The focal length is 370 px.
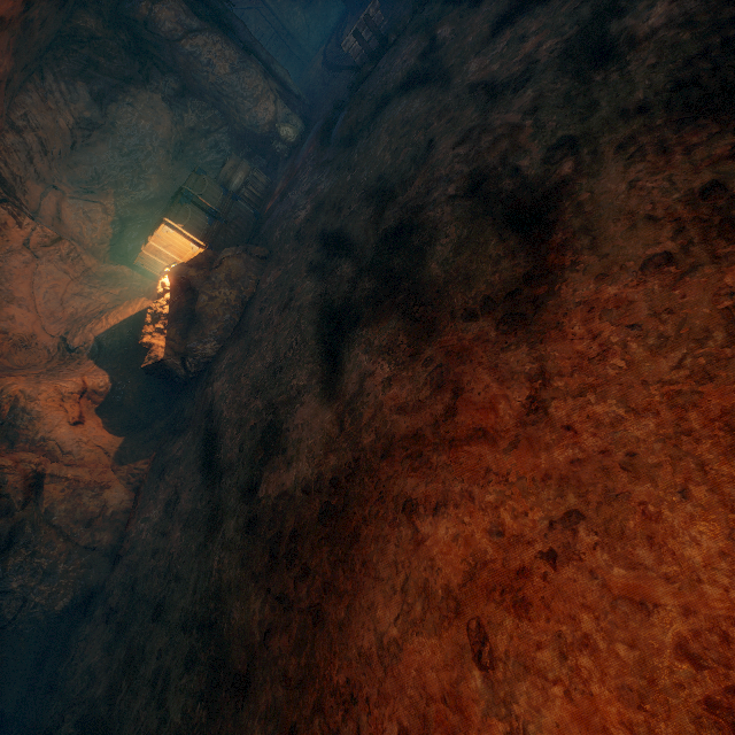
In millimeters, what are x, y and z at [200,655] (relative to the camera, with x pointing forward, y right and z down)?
(3498, -1591, 2738)

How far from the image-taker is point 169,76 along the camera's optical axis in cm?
982

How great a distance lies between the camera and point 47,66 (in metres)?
7.94

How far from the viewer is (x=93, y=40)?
26.9ft

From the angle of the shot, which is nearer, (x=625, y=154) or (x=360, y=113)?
(x=625, y=154)

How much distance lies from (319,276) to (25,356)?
24.5 ft

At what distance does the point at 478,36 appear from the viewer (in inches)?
209

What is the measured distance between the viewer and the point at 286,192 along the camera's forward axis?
905 cm

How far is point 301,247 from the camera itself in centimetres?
662

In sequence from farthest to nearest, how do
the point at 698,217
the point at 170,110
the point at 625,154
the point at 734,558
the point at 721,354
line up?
the point at 170,110, the point at 625,154, the point at 698,217, the point at 721,354, the point at 734,558

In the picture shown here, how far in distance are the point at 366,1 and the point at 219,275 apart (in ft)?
39.6

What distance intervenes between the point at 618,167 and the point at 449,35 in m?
5.30

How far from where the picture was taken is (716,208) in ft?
6.66

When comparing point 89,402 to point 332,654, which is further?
point 89,402

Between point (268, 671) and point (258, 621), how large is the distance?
372 millimetres

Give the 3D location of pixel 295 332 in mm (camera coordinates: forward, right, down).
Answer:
(4902, -957, -467)

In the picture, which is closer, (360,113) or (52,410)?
(52,410)

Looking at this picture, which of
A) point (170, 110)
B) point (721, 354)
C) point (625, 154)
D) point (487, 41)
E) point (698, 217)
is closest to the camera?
point (721, 354)

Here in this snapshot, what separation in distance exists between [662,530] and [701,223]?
1690 millimetres

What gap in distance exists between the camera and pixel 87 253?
9445 mm

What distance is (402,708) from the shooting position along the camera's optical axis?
6.63 ft

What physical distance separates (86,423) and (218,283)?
3699 millimetres

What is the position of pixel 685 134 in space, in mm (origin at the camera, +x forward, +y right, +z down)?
(2404, 2077, -1521)
